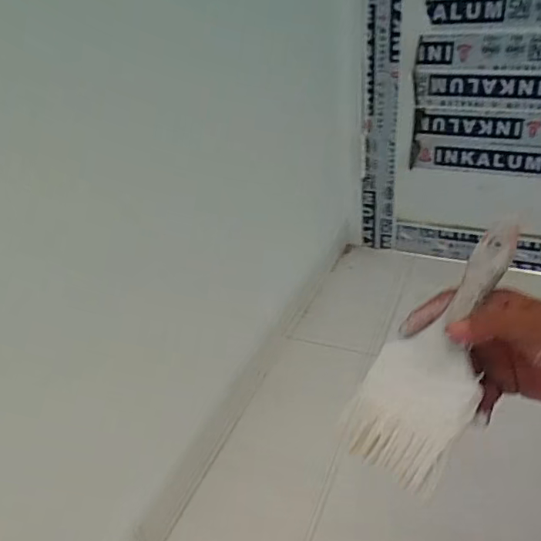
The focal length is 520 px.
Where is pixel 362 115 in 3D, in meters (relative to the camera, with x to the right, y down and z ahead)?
(0.202, -0.340, 1.150)

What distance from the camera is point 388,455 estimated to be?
0.36 metres

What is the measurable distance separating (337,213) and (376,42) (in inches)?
16.22

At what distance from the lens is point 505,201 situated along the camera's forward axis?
1155 mm

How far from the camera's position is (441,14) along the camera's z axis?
103.1 centimetres

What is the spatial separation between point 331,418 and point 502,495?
304mm

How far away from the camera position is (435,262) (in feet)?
4.20

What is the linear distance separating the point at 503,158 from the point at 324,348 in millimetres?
551

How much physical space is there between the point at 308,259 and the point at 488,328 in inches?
40.40

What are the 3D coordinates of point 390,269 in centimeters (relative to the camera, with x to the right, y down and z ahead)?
(29.2, -0.3, 127.8)

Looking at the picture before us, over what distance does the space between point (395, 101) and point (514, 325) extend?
86.7 centimetres

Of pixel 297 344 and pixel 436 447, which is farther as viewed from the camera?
pixel 297 344

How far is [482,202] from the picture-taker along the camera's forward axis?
1.17 meters

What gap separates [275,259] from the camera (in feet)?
4.51

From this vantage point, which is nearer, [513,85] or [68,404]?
[68,404]

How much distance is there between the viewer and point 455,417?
353 mm

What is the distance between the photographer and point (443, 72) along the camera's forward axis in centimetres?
106.5

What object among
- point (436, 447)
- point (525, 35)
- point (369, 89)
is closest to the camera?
point (436, 447)

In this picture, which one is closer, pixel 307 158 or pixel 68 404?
pixel 68 404

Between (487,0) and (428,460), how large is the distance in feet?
3.09

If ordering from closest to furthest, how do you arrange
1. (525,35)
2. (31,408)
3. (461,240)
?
(31,408)
(525,35)
(461,240)

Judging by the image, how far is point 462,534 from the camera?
710mm

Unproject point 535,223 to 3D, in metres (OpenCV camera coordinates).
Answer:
(0.581, -0.104, 1.148)
